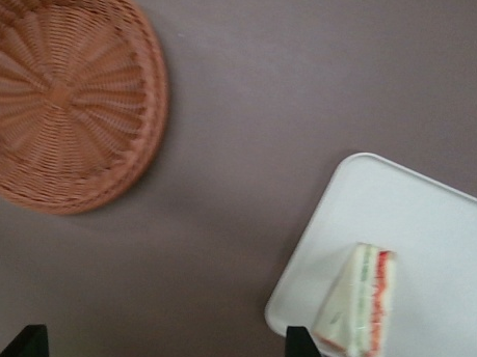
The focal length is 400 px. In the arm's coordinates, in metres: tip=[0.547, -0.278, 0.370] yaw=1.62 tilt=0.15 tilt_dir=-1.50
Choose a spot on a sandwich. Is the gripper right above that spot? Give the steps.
Sandwich: at (362, 300)
Spot straight below the gripper: (230, 195)
Offset right in the image ≈ 0.157 m
Offset up in the image ≈ -0.113 m
Image right, in the arm's axes = (cos(yaw), sin(yaw)) = (cos(1.62), sin(1.62)) = (-0.049, 0.999)
Image up, in the arm's axes = (-sin(yaw), cos(yaw)) = (-0.999, -0.049)
Move = offset right × image right + offset up × image up = 0.157 × (-0.049, 0.999) + (-0.113) × (-0.999, -0.049) = (0.105, 0.162) m
New position = tip + move = (0.547, -0.278) + (0.105, 0.162) = (0.652, -0.116) m
Distance to move = √(0.105² + 0.162²) = 0.193 m
Lined up (within 0.02 m)? 0.193 ≥ 0.02, so no
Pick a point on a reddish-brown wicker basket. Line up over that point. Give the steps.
Reddish-brown wicker basket: at (52, 82)
Spot straight below the gripper: (230, 195)
Offset right in the image ≈ -0.228 m
Offset up in the image ≈ 0.145 m
Image right, in the arm's axes = (cos(yaw), sin(yaw)) = (cos(1.62), sin(1.62)) = (-0.049, 0.999)
Image up, in the arm's axes = (-sin(yaw), cos(yaw)) = (-0.999, -0.049)
Move = offset right × image right + offset up × image up = -0.228 × (-0.049, 0.999) + 0.145 × (-0.999, -0.049) = (-0.134, -0.235) m
New position = tip + move = (0.547, -0.278) + (-0.134, -0.235) = (0.413, -0.513) m
Distance to move = √((-0.134)² + (-0.235)²) = 0.271 m
Lined up already (within 0.02 m)? 0.271 ≥ 0.02, so no
